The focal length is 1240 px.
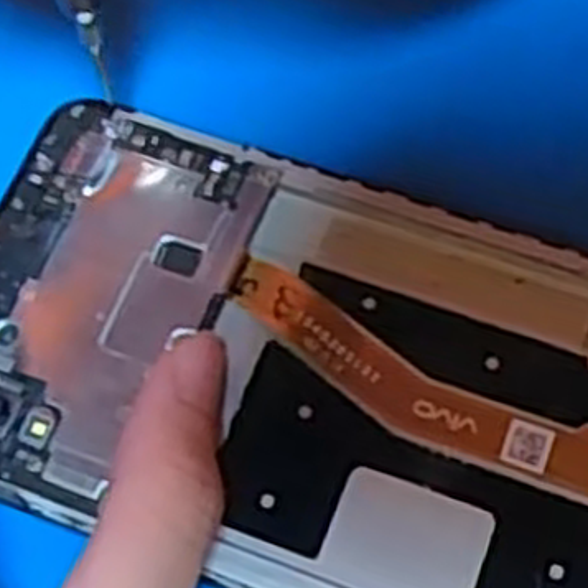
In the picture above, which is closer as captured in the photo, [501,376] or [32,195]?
[501,376]

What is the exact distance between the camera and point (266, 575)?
19.3 cm

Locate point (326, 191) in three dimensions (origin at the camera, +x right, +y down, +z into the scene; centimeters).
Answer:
(0.6, -1.8, 21.7)

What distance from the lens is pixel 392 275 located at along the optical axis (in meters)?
0.212

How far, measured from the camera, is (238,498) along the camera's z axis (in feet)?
0.658

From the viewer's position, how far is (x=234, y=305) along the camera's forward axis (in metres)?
0.213

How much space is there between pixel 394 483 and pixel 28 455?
0.059 m

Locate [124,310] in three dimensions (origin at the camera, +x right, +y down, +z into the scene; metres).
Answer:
(-0.028, 0.003, 0.211)

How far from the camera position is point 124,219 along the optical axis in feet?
0.713

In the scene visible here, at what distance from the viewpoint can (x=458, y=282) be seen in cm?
21.0

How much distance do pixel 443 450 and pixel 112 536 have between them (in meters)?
0.054

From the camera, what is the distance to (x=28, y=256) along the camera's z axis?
0.709 feet

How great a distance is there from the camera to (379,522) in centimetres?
19.7

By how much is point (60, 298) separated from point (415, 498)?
68 mm

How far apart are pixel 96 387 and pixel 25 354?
0.014 metres

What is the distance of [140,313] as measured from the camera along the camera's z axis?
0.689 ft

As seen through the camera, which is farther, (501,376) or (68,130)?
(68,130)

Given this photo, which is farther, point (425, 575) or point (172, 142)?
point (172, 142)

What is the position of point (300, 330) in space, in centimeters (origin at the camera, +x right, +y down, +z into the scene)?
(0.1, 0.6, 20.8)

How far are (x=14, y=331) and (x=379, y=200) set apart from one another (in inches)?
2.58

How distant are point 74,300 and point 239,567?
53mm
